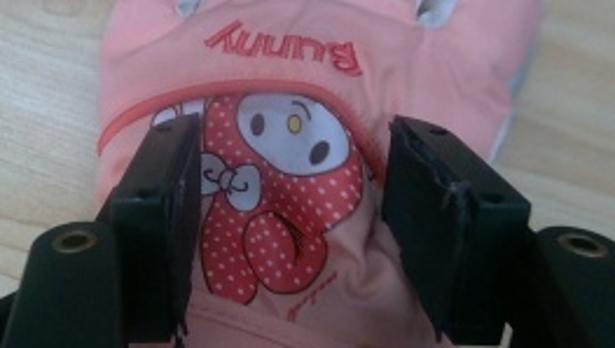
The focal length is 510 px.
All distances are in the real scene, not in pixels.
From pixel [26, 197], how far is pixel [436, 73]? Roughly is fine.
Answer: Approximately 11 cm.
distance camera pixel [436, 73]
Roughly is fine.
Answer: Approximately 12 cm.
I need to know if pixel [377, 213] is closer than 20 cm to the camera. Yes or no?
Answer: Yes.
